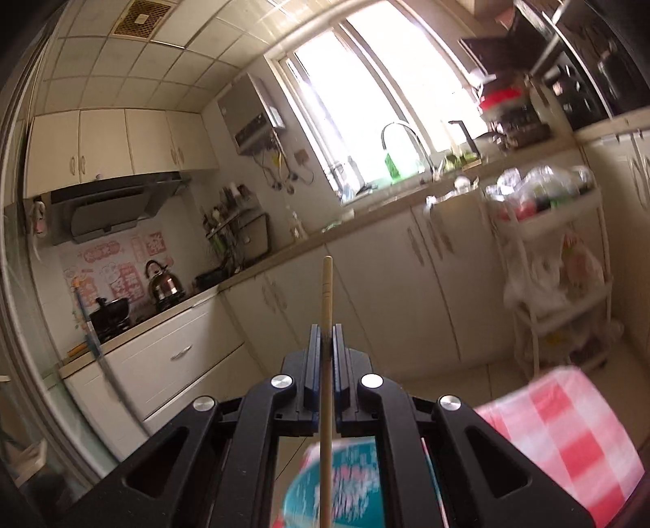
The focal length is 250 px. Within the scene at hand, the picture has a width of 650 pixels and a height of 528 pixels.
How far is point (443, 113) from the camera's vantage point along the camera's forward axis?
3.713ft

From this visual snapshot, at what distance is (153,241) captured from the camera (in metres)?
1.56

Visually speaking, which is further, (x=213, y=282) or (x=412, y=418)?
(x=213, y=282)

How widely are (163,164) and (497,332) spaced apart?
2.14 metres

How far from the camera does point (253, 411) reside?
62 millimetres

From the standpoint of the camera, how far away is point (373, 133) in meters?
1.36

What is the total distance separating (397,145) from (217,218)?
4.482 ft

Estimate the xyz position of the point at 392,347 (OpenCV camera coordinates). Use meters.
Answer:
(0.286, 0.328, 1.031)

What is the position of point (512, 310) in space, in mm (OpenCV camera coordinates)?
(595, 124, 631)

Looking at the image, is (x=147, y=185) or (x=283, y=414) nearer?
(x=283, y=414)

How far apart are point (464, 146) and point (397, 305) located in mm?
933

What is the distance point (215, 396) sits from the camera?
111.7cm

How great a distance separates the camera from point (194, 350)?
1.12 meters

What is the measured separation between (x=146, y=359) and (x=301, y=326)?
0.79 m

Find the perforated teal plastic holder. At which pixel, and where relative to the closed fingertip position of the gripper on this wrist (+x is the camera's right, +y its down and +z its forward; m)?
(337, 484), offset (0.010, 0.175, 0.052)

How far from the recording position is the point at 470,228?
0.63 meters

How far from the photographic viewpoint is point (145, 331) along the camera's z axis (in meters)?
0.92

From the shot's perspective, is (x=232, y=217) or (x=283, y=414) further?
(x=232, y=217)
